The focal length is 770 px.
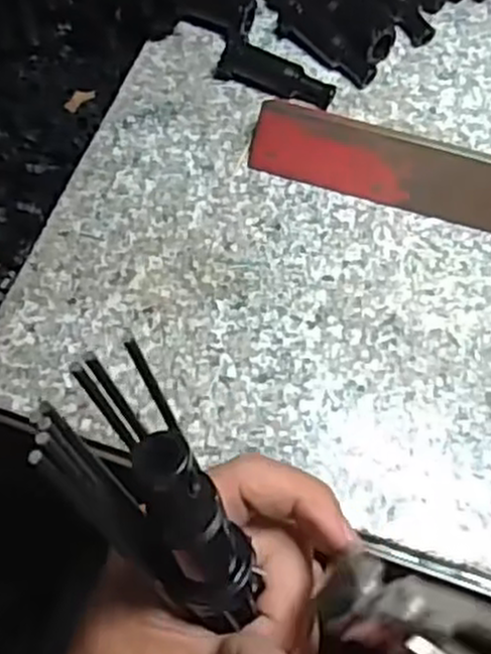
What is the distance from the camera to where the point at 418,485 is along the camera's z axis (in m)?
0.343

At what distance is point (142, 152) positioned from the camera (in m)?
0.415

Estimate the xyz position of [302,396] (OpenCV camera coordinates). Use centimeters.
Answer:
(2.6, 3.1, 35.9)

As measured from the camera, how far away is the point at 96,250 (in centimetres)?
38.9

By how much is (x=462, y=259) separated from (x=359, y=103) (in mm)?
112

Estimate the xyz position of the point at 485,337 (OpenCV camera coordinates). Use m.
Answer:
(0.115, 0.004, 0.373)

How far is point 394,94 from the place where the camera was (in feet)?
1.428

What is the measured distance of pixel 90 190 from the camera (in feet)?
1.324

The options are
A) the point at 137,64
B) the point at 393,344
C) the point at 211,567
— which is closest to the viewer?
the point at 211,567

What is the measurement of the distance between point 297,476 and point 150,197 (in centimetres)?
20.9

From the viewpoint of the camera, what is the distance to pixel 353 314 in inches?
14.81

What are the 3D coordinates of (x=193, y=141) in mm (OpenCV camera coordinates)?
(-29, -102, 419)

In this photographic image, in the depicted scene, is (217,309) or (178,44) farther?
(178,44)

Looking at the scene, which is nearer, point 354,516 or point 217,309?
point 354,516

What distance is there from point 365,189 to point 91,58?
193 millimetres

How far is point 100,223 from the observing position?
395mm

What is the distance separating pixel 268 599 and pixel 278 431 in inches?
4.42

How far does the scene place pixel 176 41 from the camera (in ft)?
1.477

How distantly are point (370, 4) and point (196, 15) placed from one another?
0.105 metres

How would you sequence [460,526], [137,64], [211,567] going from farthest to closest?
1. [137,64]
2. [460,526]
3. [211,567]

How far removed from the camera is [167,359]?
14.36 inches

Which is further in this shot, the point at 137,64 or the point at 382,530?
the point at 137,64

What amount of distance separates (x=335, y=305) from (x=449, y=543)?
0.118m
